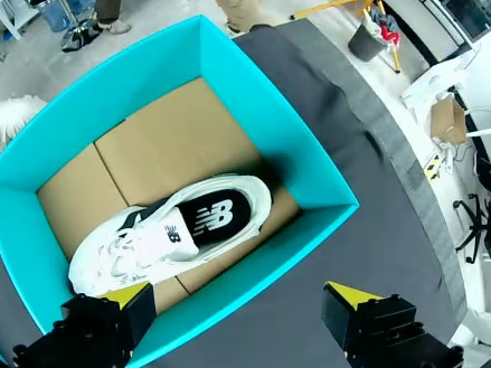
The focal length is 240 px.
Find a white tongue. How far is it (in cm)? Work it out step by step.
Pixel: (167, 238)
Edges: (153, 221), (171, 259)
Size in the image = √((171 − 153)² + (259 − 221)²) = 42 px
Actual size ≈ 4.3 cm
Depth = focal length × actual size / size in the image = 240 × 4.3 / 42 = 24.6 cm
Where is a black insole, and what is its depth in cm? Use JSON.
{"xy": [216, 215], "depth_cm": 29.1}
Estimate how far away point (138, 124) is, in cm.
33.1
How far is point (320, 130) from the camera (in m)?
0.38
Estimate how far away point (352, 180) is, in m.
0.38
